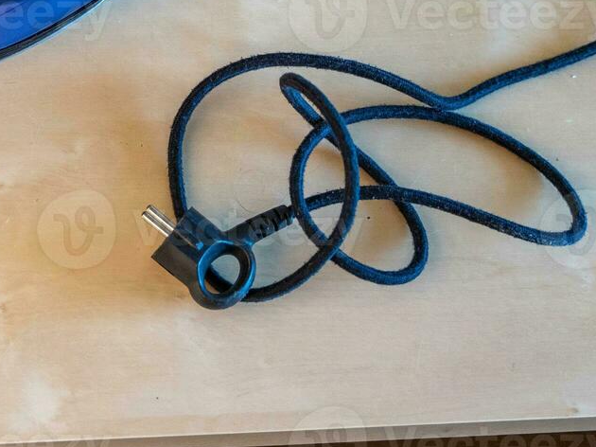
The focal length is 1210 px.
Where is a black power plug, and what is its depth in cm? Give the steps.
Location: (201, 258)
Edge pixels: (147, 209), (246, 295)
Size in pixels = √((246 - 147)² + (295 - 209)²) = 131 px
Physical size ≈ 7.2 cm
Depth = focal length × physical size / size in pixels = 1210 × 7.2 / 131 = 66.5 cm
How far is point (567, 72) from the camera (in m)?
0.74
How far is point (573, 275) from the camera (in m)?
0.70
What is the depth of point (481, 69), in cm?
73.9
